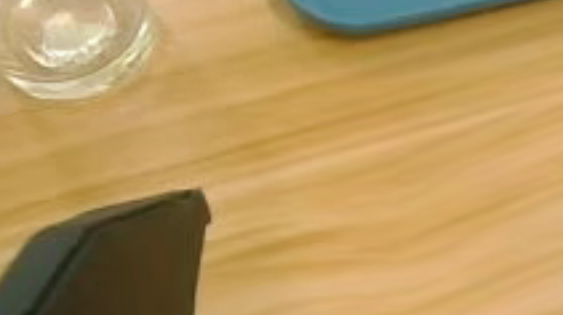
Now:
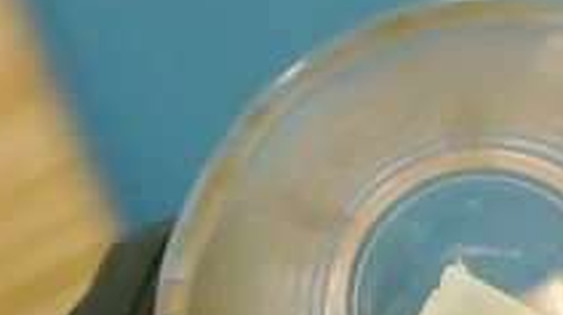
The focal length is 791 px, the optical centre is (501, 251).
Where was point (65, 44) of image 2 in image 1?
out of view
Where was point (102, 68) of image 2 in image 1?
out of view
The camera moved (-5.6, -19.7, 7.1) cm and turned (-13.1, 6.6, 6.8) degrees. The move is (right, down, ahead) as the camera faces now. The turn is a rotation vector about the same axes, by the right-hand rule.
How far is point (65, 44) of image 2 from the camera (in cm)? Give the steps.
Match in image 1: out of view, so can't triangulate
Depth by eye ≈ 23.7 cm
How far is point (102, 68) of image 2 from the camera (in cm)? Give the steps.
Match in image 1: out of view, so can't triangulate
Depth by eye ≈ 23.7 cm
